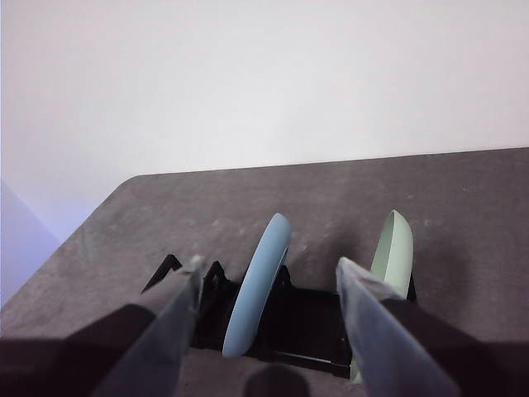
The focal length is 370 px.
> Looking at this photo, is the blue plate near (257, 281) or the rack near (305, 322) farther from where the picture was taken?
the rack
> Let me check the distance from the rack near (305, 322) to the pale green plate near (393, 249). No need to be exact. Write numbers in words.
twenty-four centimetres
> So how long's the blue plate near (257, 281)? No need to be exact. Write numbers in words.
eighteen centimetres
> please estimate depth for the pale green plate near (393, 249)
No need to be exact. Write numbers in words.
thirty-six centimetres
